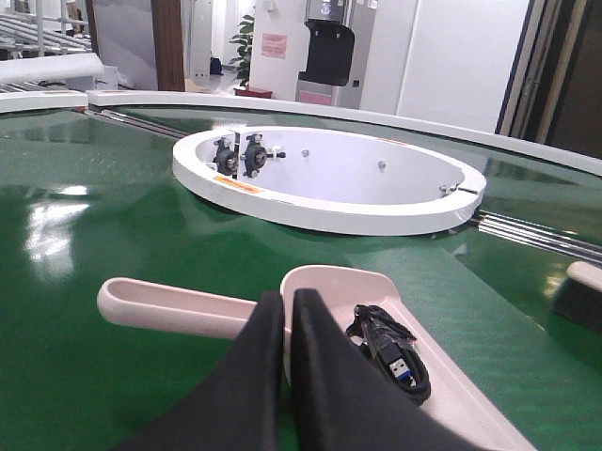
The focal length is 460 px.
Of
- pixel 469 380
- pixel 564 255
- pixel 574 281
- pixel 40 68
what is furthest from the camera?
pixel 40 68

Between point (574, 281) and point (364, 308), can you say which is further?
point (574, 281)

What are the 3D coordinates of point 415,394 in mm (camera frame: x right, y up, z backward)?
(92, -136, -335)

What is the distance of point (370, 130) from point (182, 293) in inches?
52.24

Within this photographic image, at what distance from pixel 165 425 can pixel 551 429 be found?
1.215ft

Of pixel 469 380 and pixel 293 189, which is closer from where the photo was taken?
pixel 469 380

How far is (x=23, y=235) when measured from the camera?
526 millimetres

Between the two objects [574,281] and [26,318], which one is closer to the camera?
[26,318]

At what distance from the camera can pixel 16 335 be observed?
36.4cm

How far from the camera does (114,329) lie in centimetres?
38.6

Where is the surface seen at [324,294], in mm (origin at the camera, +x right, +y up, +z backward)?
(35, -87, -449)

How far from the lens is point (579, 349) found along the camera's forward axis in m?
0.443

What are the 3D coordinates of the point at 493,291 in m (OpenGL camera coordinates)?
(0.237, -0.101, -0.536)

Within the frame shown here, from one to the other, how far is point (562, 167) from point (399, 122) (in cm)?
54.4

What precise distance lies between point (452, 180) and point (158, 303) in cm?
79.3

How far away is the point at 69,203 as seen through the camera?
0.631 metres

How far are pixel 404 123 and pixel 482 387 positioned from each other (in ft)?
4.457

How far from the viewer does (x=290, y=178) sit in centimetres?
118.6

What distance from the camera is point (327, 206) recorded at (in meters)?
0.637

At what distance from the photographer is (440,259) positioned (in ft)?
1.965

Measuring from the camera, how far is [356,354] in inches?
3.57

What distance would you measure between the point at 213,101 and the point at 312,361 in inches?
62.30

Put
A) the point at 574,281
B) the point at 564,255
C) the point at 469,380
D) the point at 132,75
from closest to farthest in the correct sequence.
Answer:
the point at 469,380, the point at 574,281, the point at 564,255, the point at 132,75
